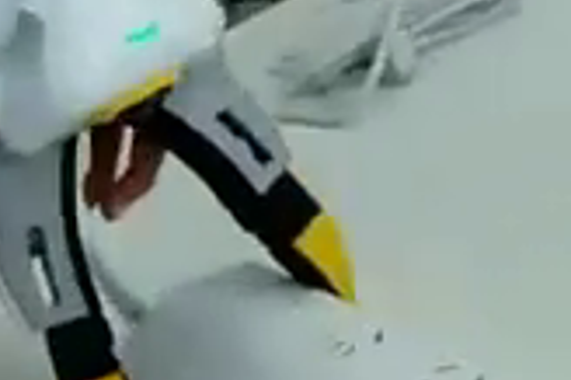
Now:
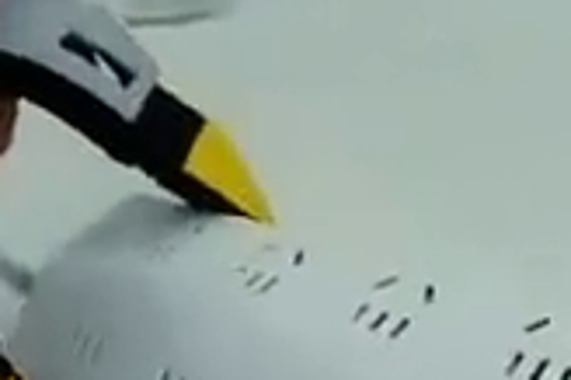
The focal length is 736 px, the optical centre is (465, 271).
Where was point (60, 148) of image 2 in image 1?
[192, 204]
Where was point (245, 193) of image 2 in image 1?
[342, 276]
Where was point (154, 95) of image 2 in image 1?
[283, 179]
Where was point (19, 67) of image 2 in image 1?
[175, 127]
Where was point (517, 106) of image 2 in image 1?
out of view
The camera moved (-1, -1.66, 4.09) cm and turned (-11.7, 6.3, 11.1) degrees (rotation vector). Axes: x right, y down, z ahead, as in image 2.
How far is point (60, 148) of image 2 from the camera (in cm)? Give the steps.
In image 1: (192, 204)
Lens distortion: too large to triangulate
Estimated depth ~ 33.7 cm
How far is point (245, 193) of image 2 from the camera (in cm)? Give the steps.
In image 1: (342, 276)
Lens distortion: too large to triangulate
Estimated depth ~ 23.7 cm
